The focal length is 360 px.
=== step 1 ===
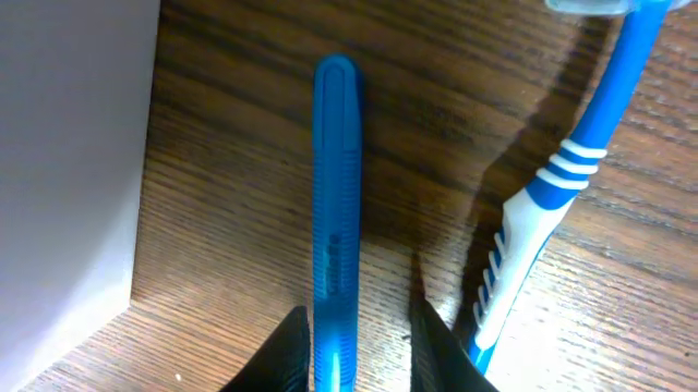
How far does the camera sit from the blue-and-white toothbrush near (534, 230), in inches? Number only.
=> 3.2
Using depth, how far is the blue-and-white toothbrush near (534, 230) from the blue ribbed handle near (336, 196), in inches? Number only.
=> 1.8
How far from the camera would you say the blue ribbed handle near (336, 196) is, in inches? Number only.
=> 3.3
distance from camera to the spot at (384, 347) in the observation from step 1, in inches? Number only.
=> 4.0
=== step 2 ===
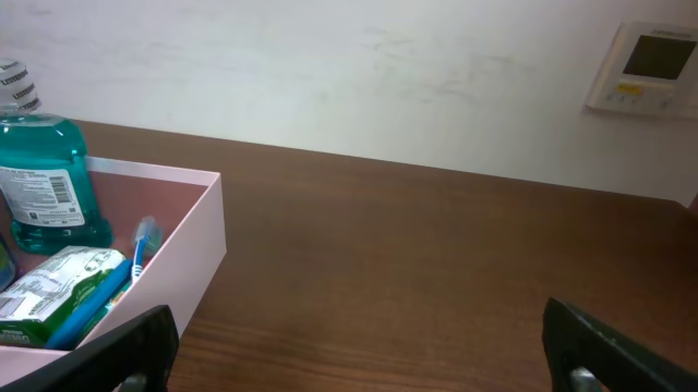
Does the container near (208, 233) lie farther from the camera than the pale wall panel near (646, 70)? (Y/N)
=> N.
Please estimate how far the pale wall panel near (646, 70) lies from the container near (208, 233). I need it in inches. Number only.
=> 25.3
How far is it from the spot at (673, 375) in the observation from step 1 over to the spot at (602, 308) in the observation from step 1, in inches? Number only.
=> 1.0
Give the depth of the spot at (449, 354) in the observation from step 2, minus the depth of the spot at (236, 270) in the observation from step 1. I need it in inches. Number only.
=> 7.4
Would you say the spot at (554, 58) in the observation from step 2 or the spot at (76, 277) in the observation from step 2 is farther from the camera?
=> spot at (554, 58) in the observation from step 2
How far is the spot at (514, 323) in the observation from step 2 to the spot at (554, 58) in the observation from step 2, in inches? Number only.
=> 16.3
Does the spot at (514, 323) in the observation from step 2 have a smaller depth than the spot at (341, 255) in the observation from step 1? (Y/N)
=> N.
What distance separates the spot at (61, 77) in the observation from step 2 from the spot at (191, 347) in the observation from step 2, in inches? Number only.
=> 23.0
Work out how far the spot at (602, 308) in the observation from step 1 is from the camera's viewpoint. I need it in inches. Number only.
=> 3.5
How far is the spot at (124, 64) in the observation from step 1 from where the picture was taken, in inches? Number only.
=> 3.2
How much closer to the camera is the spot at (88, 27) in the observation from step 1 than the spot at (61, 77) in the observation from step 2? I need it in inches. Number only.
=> 20.7
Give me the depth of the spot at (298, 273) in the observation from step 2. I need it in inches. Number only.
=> 14.0
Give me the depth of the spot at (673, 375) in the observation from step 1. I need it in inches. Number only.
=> 3.6
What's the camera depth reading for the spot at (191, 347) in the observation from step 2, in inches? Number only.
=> 10.6
